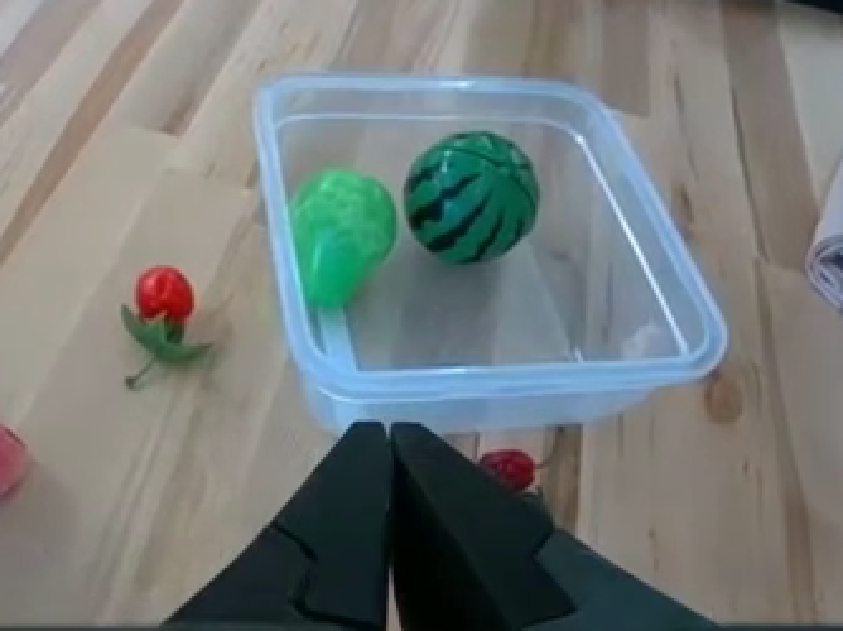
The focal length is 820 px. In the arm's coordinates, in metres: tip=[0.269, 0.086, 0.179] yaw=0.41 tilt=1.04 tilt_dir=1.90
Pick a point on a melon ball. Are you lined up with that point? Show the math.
Melon ball: at (473, 195)
Going straight down, the gripper lands: below the image
Gap right in the image: about 0.072 m
Gap up in the image: about 0.216 m
Image right, in the arm's axes = (cos(yaw), sin(yaw)) = (cos(0.41), sin(0.41)) = (0.917, 0.399)
Image up, in the arm's axes = (-sin(yaw), cos(yaw)) = (-0.399, 0.917)
Move = gap right * image right + gap up * image up = 0.072 * (0.917, 0.399) + 0.216 * (-0.399, 0.917) = (-0.020, 0.227) m
New position = tip + move = (0.269, 0.086) + (-0.020, 0.227) = (0.249, 0.313) m
Distance to move = sqrt((-0.020)^2 + 0.227^2) = 0.228 m
Lined up (within 0.02 m)? 0.228 >= 0.02, so no
